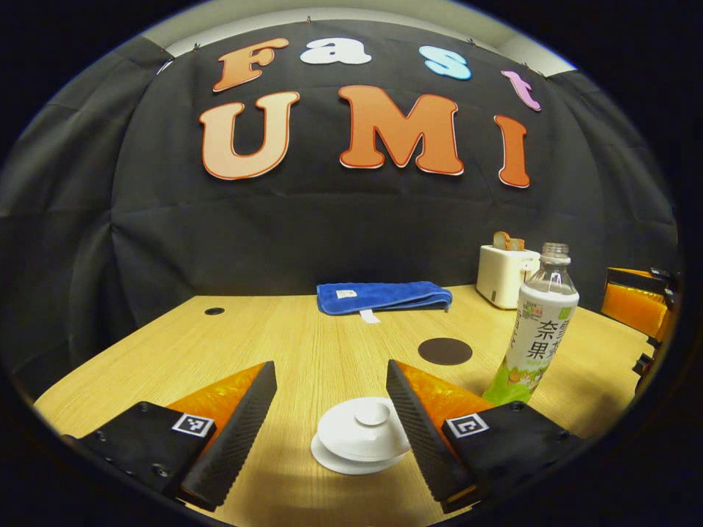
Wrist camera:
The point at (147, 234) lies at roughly 0.507 m from the camera.
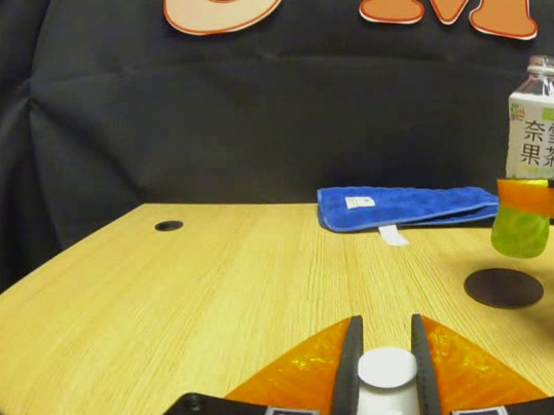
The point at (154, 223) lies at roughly 0.627 m from the camera.
